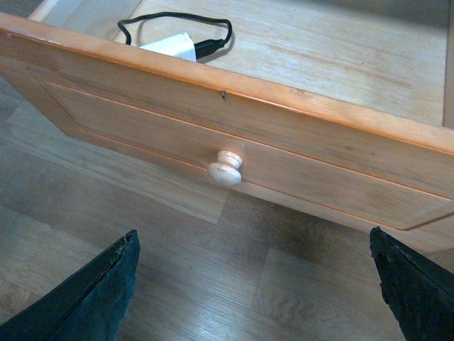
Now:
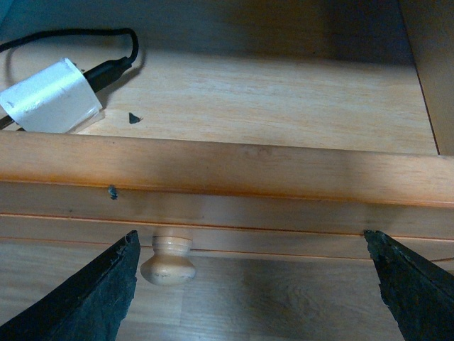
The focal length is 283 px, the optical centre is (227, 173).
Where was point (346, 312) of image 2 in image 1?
[353, 253]
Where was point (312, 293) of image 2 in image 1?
[328, 231]
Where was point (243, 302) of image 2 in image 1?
[270, 222]
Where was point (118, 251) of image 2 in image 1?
on the gripper
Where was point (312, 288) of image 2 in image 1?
[329, 228]
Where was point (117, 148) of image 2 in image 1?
moved
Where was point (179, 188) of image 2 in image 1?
moved
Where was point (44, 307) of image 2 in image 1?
on the gripper
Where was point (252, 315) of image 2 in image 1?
[274, 233]
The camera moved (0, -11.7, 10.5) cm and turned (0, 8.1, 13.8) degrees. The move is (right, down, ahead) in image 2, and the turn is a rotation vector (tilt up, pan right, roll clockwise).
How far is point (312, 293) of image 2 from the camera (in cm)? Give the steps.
Same point in image 1: (328, 231)
Lens distortion: small
Corrected for the turn = (328, 231) rotated by (0, -8.1, -13.8) degrees = (295, 209)
Disparity in y = 209 - 293 = -84 px
Pixels from centre = 209 - 173 = 36 px
Depth = (focal length × move down - pixels from centre × move ahead) / disparity = (283 × (-11.7) - 36 × 10.5) / (-84) = (-3311.1 - 378) / (-84) = -3689.1 / (-84) = 43.9 cm
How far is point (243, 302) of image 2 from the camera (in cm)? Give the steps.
Same point in image 1: (270, 222)
Lens distortion: small
Corrected for the turn = (270, 222) rotated by (0, -8.1, -13.8) degrees = (240, 215)
Disparity in y = 215 - 302 = -87 px
Pixels from centre = 215 - 173 = 42 px
Depth = (focal length × move down - pixels from centre × move ahead) / disparity = (283 × (-11.7) - 42 × 10.5) / (-87) = (-3311.1 - 441) / (-87) = -3752.1 / (-87) = 43.1 cm
